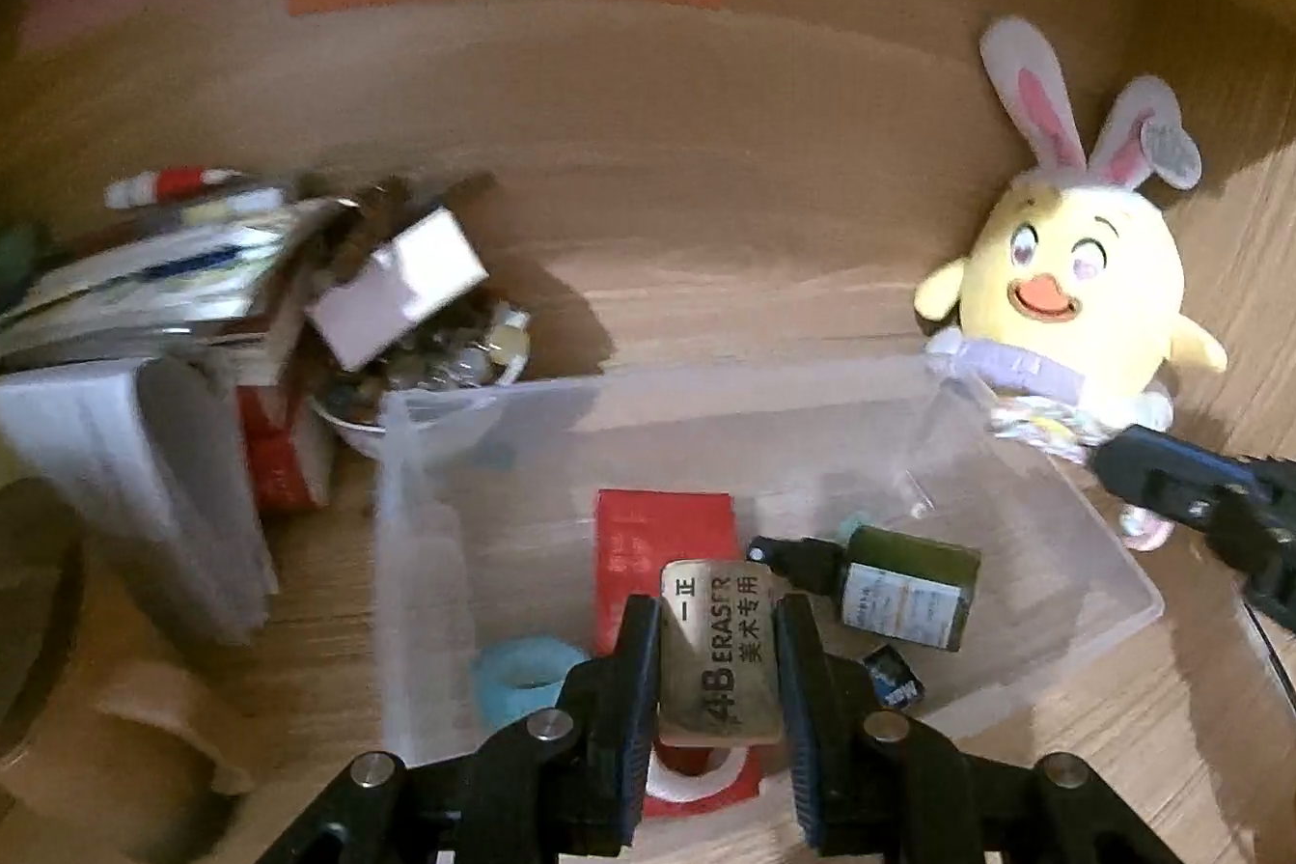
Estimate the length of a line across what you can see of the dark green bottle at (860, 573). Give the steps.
Real span ≈ 3.8 cm
Edge pixels: (848, 624), (871, 527)
Span in pixels = √((871 − 848)² + (624 − 527)²) = 100 px
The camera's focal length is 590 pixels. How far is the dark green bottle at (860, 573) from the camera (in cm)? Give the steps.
Depth = focal length × real span ÷ span in pixels = 590 × 3.8 ÷ 100 = 22.4 cm
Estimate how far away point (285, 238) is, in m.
0.147
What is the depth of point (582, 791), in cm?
6.9
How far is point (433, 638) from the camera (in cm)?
16.8
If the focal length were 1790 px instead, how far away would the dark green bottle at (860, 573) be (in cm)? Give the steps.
Depth = focal length × real span ÷ span in pixels = 1790 × 3.8 ÷ 100 = 68.0 cm
